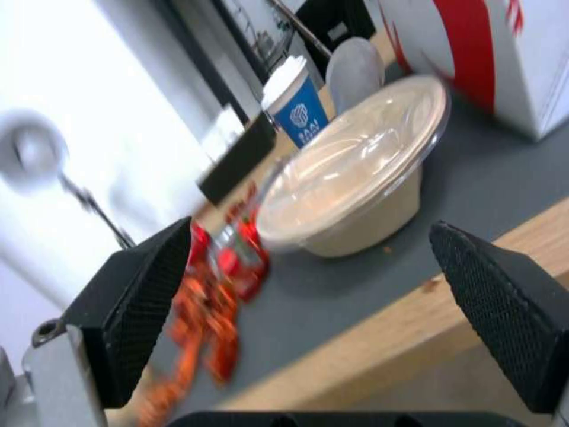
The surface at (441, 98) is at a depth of 0.203 meters.
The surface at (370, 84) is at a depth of 0.363 meters.
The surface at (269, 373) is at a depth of 0.286 meters.
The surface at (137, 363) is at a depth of 0.079 meters.
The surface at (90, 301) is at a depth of 0.073 meters.
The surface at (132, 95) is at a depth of 0.817 meters.
